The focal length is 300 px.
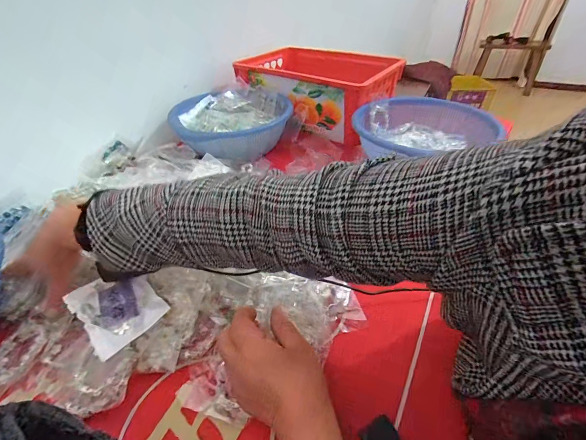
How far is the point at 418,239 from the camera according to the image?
0.609 ft

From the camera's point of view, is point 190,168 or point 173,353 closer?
point 173,353

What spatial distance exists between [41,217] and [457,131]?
75.3 centimetres

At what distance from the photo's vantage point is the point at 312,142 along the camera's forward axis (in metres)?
0.677

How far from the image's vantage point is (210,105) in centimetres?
69.9

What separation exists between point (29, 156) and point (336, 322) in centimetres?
78.0

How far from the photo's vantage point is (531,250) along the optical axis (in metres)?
0.134

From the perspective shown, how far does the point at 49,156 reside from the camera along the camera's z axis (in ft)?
2.261

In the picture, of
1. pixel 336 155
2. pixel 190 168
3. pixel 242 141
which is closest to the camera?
pixel 190 168

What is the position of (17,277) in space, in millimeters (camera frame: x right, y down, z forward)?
(-347, 72, 373)

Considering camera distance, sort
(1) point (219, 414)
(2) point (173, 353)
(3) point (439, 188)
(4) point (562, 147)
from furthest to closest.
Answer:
(2) point (173, 353)
(1) point (219, 414)
(3) point (439, 188)
(4) point (562, 147)

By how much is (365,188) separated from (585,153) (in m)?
0.110

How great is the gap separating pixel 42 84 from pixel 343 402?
807mm

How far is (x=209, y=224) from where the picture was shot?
9.68 inches

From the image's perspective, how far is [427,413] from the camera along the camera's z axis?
0.939 ft

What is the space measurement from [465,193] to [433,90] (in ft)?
7.202

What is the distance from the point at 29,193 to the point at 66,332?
0.531 m

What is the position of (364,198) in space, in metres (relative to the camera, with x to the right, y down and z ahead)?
(0.050, -0.015, 0.205)

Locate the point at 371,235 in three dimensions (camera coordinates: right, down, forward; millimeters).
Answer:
(54, 11, 202)

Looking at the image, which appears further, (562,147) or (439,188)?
(439,188)

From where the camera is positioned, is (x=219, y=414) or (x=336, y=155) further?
(x=336, y=155)

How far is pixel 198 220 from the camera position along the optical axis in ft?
0.810

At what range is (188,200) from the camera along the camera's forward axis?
0.830 feet
